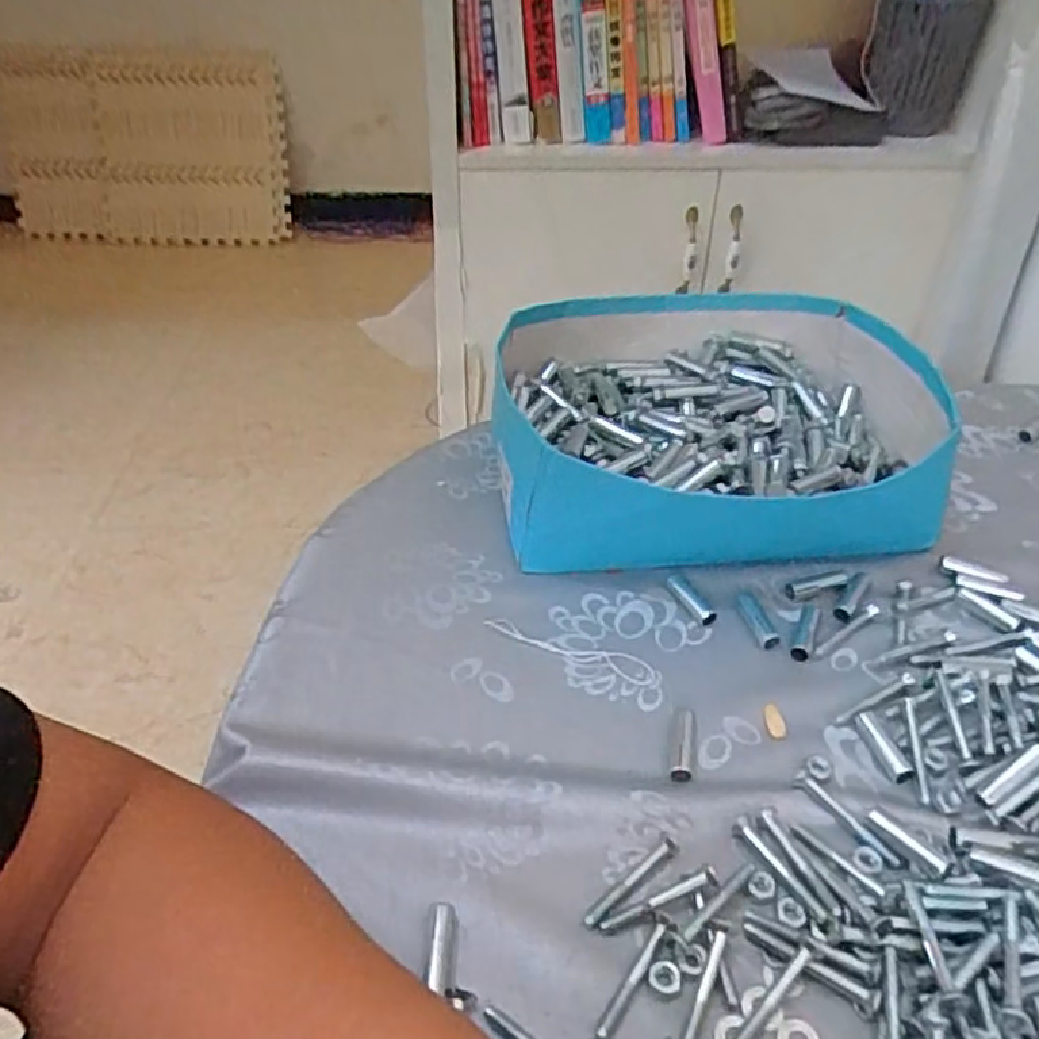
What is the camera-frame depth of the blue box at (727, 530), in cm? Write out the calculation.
Edge pixels: (493, 440), (960, 415)
Real size across the view ≈ 33.4 cm
Apparent size = √((960 - 493)² + (440 - 415)²) = 468 px
Focal length ≈ 840 px
Distance = focal length · real size / apparent size = 840 · 33.4 / 468 = 59.9 cm
